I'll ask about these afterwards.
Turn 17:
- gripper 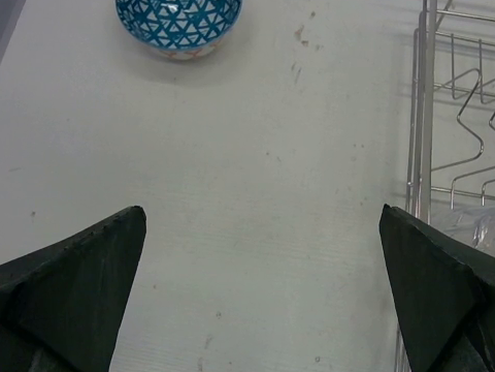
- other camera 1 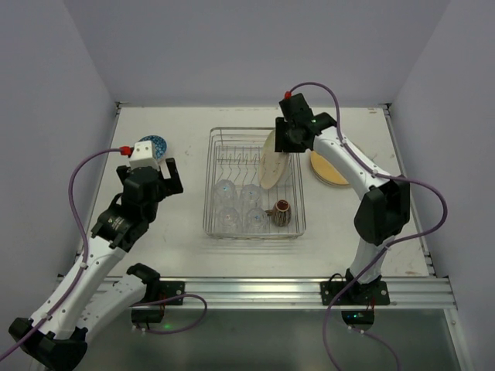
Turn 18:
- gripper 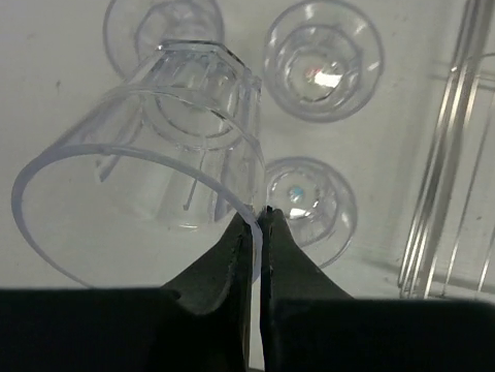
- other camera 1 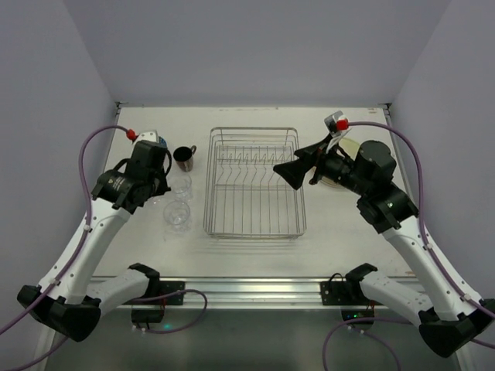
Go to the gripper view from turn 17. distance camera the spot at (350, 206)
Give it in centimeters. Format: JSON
{"result_cm": 38}
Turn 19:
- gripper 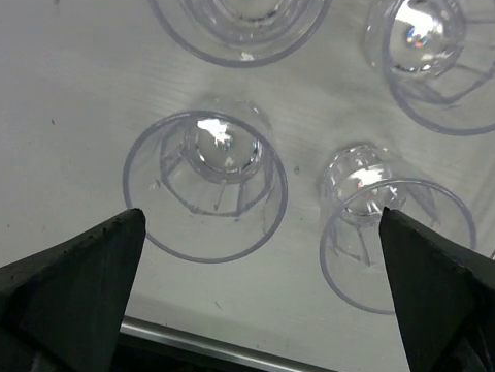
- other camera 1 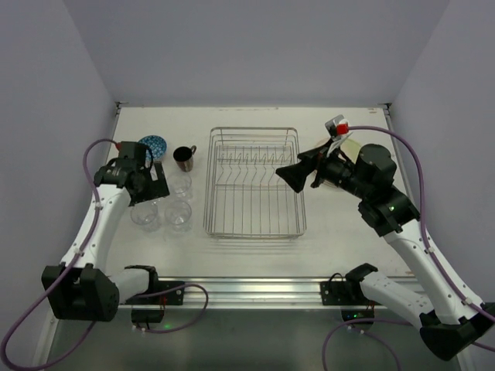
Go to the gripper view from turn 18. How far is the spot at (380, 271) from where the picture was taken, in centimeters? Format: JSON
{"result_cm": 37}
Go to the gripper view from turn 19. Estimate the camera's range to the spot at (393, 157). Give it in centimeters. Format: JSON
{"result_cm": 28}
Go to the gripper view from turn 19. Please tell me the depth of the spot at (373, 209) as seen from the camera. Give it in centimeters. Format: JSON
{"result_cm": 30}
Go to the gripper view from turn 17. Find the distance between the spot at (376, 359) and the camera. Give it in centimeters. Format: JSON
{"result_cm": 34}
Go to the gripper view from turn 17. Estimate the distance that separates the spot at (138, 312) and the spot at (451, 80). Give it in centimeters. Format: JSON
{"result_cm": 38}
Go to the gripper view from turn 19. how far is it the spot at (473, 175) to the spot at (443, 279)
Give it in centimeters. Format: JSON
{"result_cm": 22}
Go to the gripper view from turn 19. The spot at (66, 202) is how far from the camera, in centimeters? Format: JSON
{"result_cm": 32}
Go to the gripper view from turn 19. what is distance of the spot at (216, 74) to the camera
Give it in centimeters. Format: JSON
{"result_cm": 27}
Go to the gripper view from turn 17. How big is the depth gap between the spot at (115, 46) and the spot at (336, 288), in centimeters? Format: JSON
{"result_cm": 6}
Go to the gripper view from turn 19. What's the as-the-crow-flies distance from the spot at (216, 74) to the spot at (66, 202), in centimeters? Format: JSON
{"result_cm": 15}
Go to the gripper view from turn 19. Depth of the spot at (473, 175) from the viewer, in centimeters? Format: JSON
{"result_cm": 28}
